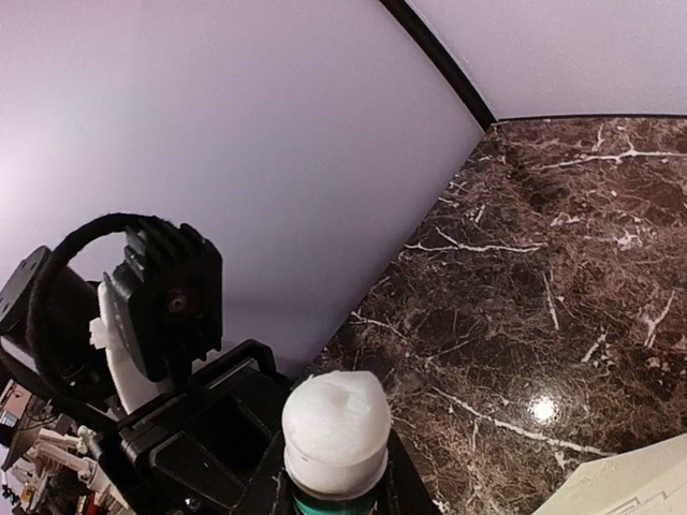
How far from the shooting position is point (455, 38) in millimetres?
621

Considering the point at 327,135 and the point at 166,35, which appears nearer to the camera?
the point at 166,35

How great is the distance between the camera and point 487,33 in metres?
0.552

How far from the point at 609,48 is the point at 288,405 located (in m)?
0.633

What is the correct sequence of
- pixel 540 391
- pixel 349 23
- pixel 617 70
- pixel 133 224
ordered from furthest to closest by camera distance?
1. pixel 349 23
2. pixel 617 70
3. pixel 540 391
4. pixel 133 224

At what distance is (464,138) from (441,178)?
0.114 meters

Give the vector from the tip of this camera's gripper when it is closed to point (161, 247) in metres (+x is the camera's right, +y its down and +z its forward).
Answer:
(-0.052, -0.055, 0.010)

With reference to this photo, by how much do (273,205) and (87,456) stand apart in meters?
1.132

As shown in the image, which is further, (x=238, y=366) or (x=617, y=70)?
(x=617, y=70)

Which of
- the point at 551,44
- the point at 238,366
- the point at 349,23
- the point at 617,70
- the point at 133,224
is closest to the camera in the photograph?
the point at 133,224

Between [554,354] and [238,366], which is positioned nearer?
[238,366]

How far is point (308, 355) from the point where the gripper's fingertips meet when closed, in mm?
633

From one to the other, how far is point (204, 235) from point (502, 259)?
46.9cm

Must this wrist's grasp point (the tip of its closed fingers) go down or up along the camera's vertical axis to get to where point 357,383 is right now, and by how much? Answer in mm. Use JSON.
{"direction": "up", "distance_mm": 28}

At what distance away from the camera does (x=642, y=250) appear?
322 mm

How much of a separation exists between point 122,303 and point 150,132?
52.9cm

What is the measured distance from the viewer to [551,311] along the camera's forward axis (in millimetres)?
382

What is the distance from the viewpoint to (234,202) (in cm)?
59.7

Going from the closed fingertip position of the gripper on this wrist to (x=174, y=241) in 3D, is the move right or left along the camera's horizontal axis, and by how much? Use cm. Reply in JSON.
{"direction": "left", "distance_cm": 5.0}

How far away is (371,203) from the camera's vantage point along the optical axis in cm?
69.3

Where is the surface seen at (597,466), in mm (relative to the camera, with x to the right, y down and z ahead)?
(218, 172, 216)

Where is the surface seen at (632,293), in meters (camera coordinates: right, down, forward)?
(0.325, 0.038, 0.308)

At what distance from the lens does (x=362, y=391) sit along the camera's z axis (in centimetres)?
6.8

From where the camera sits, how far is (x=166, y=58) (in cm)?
50.0

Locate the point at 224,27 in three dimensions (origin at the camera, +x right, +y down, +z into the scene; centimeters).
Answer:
(-18.5, -39.2, 52.3)

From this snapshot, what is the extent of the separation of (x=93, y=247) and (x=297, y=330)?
400 millimetres

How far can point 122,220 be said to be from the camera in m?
0.104
